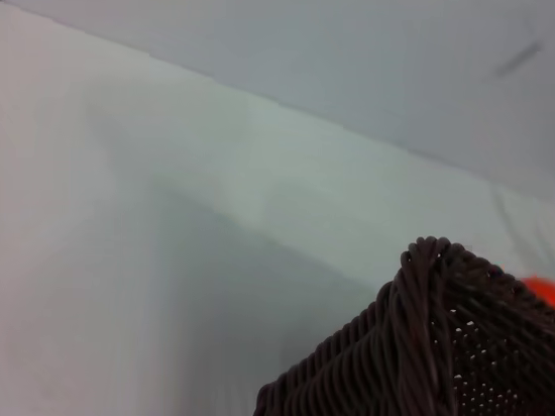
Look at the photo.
How far back from the lens is the point at x=143, y=49?

16 inches.

Depth to the point at x=39, y=119, please.

13 inches.

the point at x=26, y=122 further than 30 inches from cam

No.

I need the actual distance from the point at x=143, y=49 to the point at x=26, y=122, not the on-screen one.

5 inches.

Depth estimate for the point at x=338, y=3, please.

16 inches.

Could you estimate how far the point at x=475, y=159 is from the camera?

24 inches.

